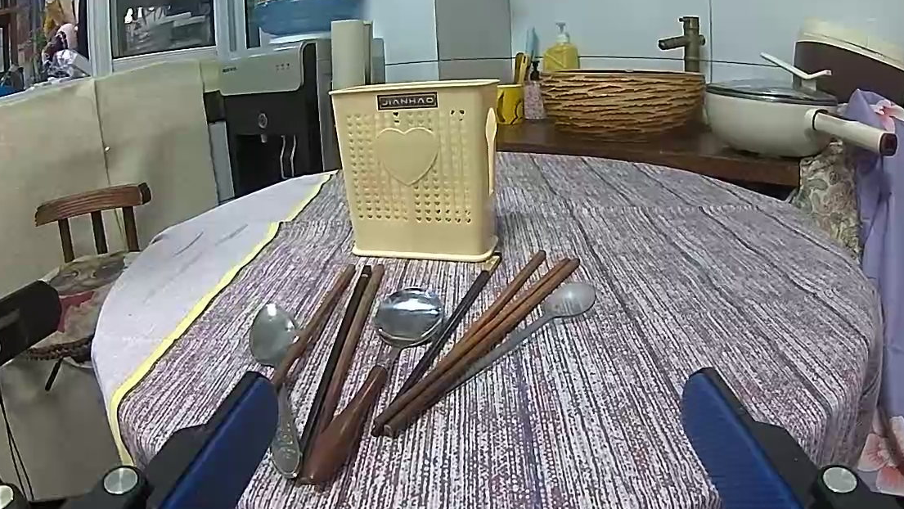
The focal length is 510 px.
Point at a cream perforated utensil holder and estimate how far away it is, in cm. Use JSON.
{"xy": [425, 173], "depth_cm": 42.1}
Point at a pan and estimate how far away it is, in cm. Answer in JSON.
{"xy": [764, 116], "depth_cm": 76.8}
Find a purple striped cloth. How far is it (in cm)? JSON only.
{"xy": [600, 439], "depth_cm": 22.1}
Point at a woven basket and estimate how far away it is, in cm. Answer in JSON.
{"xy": [621, 100], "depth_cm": 93.0}
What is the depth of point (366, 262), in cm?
44.5
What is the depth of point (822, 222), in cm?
75.5
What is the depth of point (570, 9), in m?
1.311
